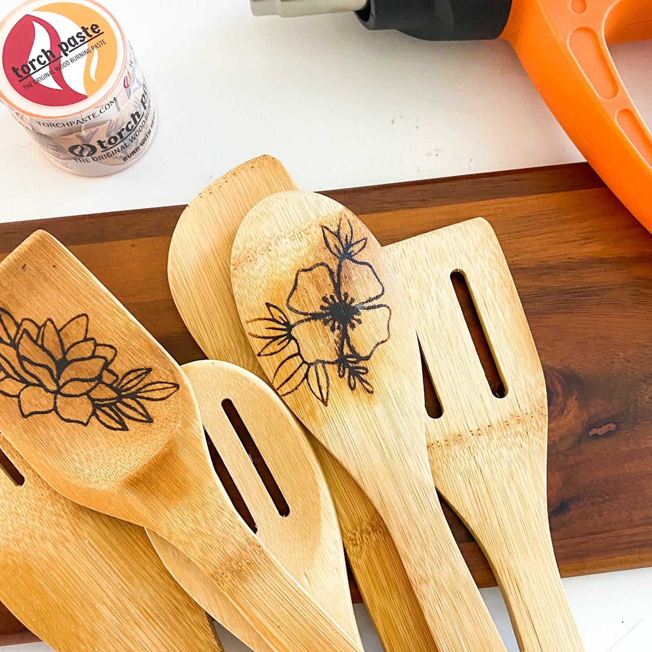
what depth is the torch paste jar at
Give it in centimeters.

approx. 31.7 centimetres

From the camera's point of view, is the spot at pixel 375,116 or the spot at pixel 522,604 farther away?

the spot at pixel 375,116

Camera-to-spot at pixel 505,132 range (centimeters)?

approx. 38.3 centimetres

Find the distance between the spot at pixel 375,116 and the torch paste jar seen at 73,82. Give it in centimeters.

approx. 12.5 centimetres

